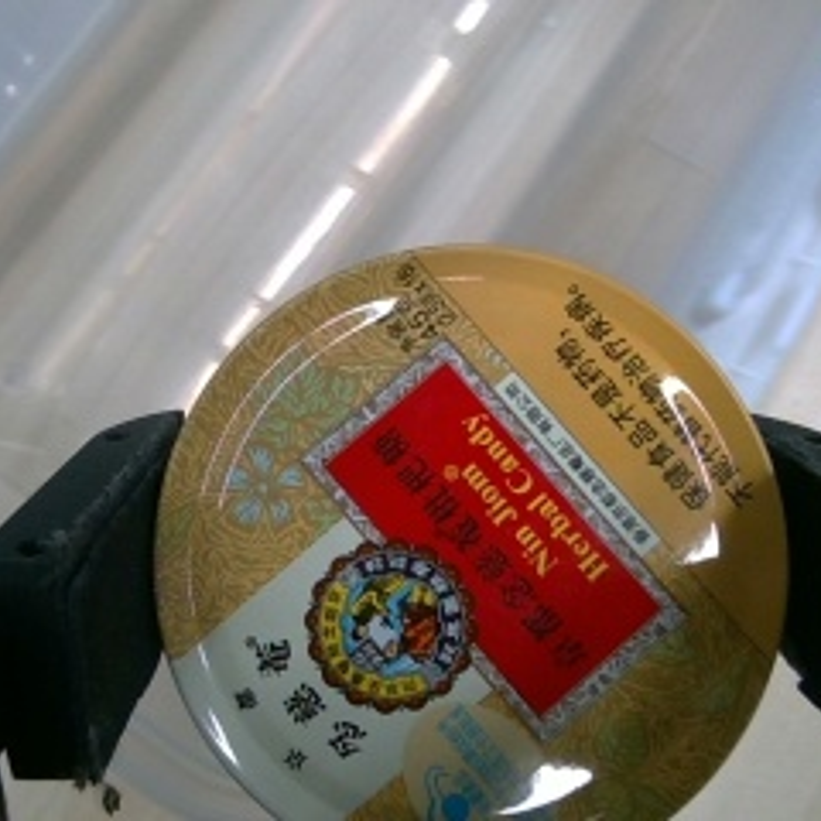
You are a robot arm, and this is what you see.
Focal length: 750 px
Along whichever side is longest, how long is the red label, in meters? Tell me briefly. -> Looks like 0.034 metres.
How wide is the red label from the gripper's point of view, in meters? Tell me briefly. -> Somewhere near 0.014 metres.
